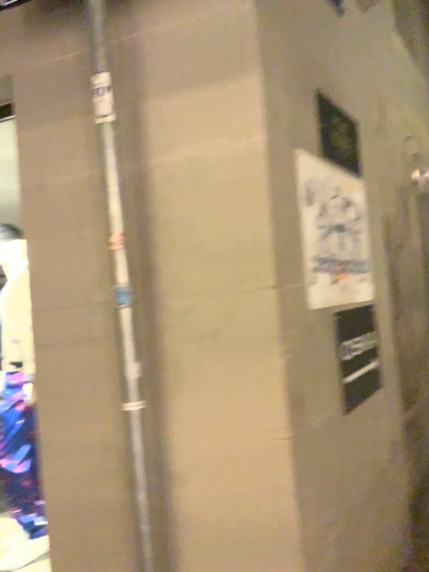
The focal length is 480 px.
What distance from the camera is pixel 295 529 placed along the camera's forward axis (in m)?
1.49

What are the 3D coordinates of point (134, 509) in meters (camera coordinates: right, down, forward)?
(-0.28, 0.81, 1.70)

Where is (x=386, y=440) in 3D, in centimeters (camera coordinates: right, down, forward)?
(66, 61, 183)

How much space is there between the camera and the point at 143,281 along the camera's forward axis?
5.34 feet

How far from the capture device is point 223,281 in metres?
1.54

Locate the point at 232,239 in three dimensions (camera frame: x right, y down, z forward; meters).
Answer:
(0.06, -0.13, 1.53)

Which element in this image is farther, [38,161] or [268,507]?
[38,161]

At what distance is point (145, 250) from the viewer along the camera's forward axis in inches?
63.5

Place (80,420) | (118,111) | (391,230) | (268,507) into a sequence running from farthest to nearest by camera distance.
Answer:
(391,230), (80,420), (118,111), (268,507)

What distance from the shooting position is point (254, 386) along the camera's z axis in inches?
59.9

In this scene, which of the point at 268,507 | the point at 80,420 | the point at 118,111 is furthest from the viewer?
the point at 80,420

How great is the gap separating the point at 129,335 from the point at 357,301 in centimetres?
81

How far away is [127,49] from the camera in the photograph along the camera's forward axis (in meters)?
1.56

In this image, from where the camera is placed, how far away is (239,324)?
153cm

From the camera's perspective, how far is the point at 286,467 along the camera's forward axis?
149 centimetres

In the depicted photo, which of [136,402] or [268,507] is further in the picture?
[136,402]

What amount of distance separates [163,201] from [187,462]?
2.82 ft

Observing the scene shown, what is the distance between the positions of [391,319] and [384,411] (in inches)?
17.8

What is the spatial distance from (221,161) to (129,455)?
1.06 meters

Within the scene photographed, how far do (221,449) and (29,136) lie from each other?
130 cm

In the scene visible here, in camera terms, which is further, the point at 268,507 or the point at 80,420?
the point at 80,420

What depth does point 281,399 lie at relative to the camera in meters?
1.52

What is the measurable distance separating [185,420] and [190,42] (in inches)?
48.8
